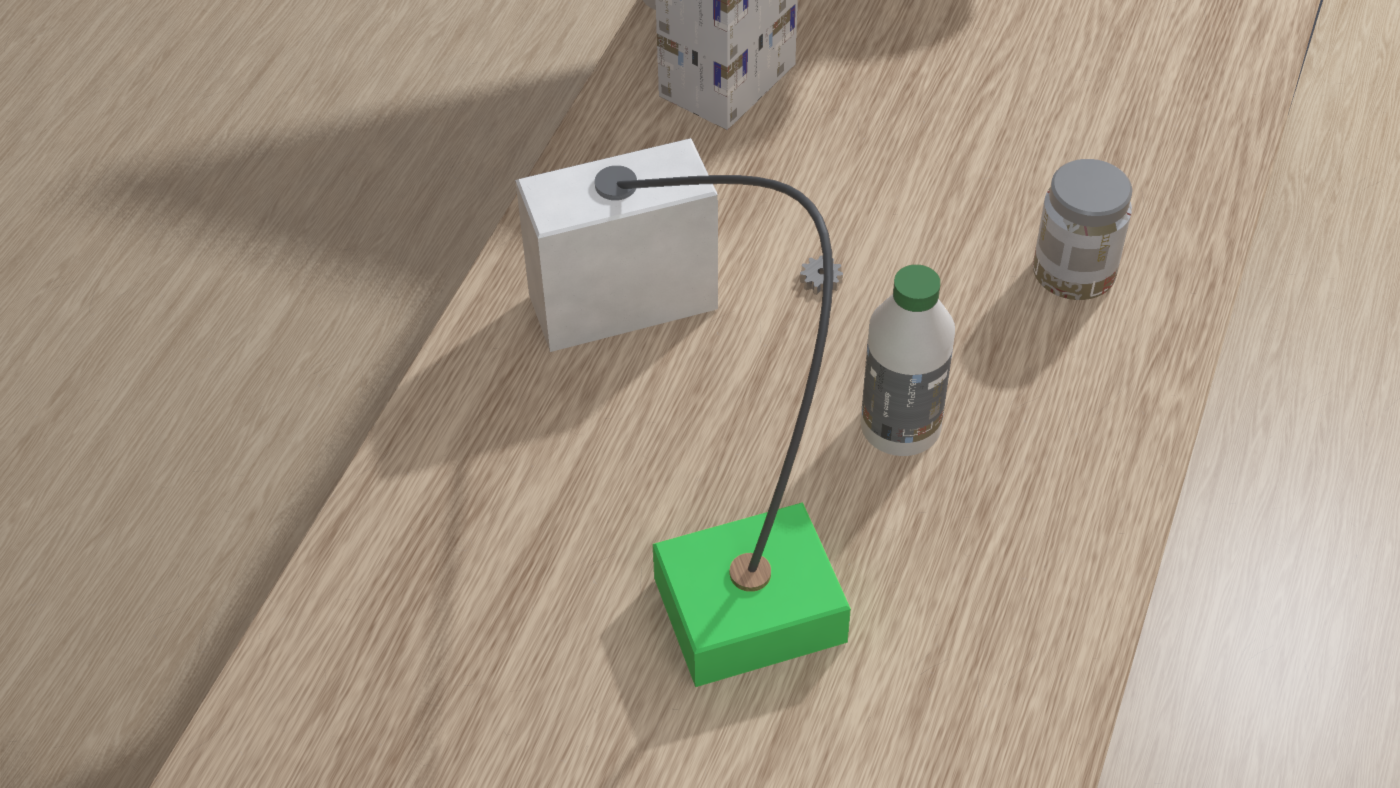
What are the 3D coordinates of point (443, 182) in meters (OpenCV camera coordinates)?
(-0.317, -0.261, 2.396)

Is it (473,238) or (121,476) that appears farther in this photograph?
(473,238)

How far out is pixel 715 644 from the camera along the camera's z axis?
3.950 feet

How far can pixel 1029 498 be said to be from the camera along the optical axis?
4.348 feet

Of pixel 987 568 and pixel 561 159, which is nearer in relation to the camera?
pixel 987 568

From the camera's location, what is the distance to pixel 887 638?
4.122 feet

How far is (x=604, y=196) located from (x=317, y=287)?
1.03m

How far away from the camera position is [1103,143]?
1.54 m

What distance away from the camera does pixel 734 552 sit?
1.25 meters

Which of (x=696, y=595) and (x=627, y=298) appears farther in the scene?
(x=627, y=298)

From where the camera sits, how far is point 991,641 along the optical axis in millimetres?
1254

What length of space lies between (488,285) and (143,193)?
1.09 m

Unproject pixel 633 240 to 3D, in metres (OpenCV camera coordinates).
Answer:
(-0.046, -0.107, 1.348)

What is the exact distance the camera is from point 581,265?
53.17 inches

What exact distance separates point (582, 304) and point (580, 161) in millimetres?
196

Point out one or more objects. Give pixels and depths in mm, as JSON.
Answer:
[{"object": "gear", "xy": [815, 275], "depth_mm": 1444}]

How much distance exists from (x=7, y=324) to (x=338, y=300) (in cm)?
38.3

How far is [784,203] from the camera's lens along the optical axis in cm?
150.4
